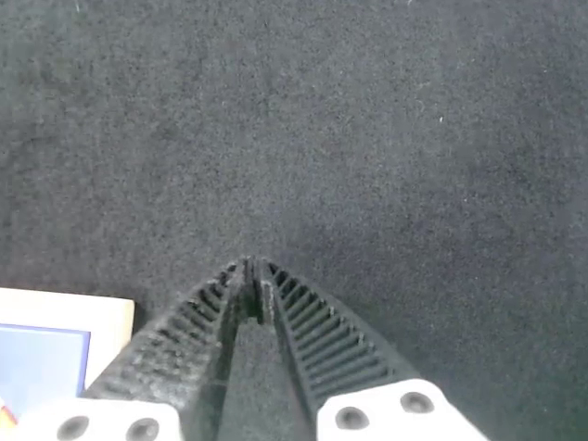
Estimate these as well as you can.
Q1. Give the depth of the point at (155, 119) relative to the camera.
A. 15.6 centimetres B. 59.3 centimetres C. 30.4 centimetres
A1. A.

Q2. Along the viewing direction, how far away is the point at (32, 355)?
A. 41.5 centimetres B. 14.1 centimetres C. 8.3 centimetres D. 24.2 centimetres
A2. B.

Q3. distance from camera to the point at (450, 328)?
A. 7.4 centimetres B. 3.7 centimetres C. 14.9 centimetres
A3. C.

Q4. distance from the point at (143, 92) to the point at (52, 220)?
A. 5.7 centimetres B. 9.7 centimetres
A4. A.

Q5. Straight-line distance, the point at (32, 355) to the point at (155, 119)?
A. 19.4 centimetres B. 9.2 centimetres
A5. B.

Q6. Find the distance between the point at (453, 349) and the camera.
A. 14.9 centimetres B. 26.5 centimetres
A6. A.

